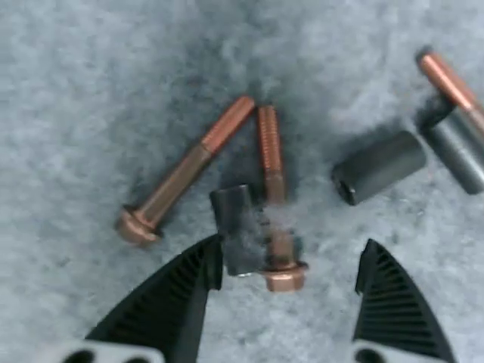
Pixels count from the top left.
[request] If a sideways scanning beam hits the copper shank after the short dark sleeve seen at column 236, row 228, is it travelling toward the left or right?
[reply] right
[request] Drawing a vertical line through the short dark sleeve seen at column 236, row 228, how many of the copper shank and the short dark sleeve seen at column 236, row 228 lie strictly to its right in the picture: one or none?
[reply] one
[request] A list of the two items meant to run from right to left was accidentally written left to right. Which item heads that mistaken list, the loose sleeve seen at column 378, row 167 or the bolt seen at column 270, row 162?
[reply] the bolt
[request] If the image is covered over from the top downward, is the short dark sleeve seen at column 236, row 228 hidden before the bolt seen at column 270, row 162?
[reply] no
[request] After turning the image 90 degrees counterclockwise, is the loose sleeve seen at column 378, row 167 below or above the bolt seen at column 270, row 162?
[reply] above
